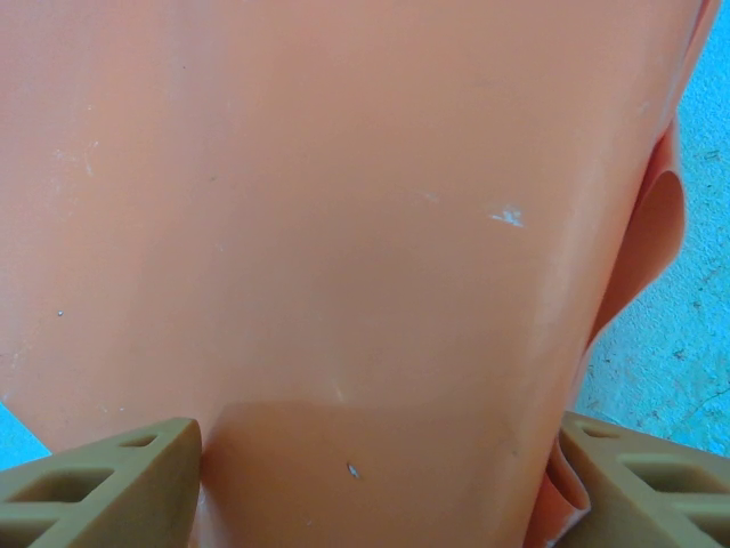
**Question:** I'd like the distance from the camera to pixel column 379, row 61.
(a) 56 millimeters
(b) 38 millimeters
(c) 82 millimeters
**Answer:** (c) 82 millimeters

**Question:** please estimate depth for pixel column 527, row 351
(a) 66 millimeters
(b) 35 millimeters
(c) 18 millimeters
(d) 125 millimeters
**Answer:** (a) 66 millimeters

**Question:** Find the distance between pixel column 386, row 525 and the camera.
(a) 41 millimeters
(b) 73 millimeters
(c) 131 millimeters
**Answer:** (b) 73 millimeters

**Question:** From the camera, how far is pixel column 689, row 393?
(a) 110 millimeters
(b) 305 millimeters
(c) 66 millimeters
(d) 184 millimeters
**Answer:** (a) 110 millimeters

